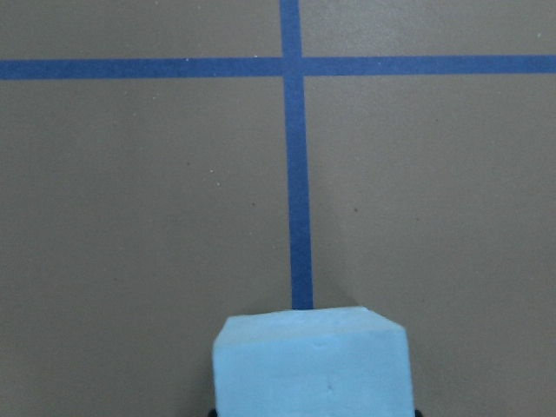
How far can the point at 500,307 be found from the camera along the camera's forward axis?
0.189 m

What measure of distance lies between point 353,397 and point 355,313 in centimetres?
4.9

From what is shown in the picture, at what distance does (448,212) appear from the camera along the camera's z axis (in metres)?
0.193

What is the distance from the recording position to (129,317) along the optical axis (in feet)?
0.588

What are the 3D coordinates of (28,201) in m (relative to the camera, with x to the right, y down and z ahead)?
(-0.114, -0.002, 0.183)

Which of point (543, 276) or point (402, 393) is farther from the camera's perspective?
point (543, 276)

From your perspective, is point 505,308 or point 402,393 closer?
point 402,393

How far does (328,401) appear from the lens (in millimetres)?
119

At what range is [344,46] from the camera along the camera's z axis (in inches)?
7.86

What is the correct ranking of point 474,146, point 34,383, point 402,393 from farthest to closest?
point 474,146 → point 34,383 → point 402,393

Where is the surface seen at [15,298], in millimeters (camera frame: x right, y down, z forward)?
(-117, 41, 177)

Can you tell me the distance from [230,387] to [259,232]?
8.0 centimetres

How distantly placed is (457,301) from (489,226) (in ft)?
0.131

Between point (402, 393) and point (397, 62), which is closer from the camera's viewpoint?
point (402, 393)

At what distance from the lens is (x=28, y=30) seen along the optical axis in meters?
0.192

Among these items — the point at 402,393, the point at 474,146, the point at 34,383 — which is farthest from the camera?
the point at 474,146

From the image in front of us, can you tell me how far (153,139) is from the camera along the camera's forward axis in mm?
189

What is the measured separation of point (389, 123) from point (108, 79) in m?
0.137

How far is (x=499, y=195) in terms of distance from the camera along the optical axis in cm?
19.5

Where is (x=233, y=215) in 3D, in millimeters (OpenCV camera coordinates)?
(-21, 4, 187)

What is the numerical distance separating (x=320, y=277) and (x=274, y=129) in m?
0.074

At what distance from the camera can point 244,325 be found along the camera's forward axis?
0.156m

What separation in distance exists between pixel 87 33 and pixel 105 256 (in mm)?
108
